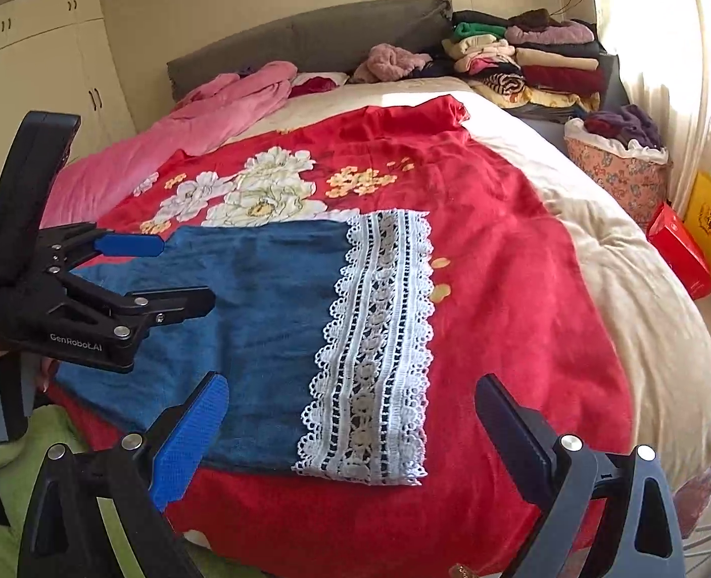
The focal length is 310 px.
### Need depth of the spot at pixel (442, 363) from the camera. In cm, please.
17.4 centimeters.

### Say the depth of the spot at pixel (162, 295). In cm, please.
13.4 centimeters.

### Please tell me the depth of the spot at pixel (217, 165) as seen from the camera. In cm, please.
51.8 centimeters.

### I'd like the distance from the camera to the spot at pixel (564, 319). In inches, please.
7.3 inches.

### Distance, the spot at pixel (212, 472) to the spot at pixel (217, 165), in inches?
21.0 inches.

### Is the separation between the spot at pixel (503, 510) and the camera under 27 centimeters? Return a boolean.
True

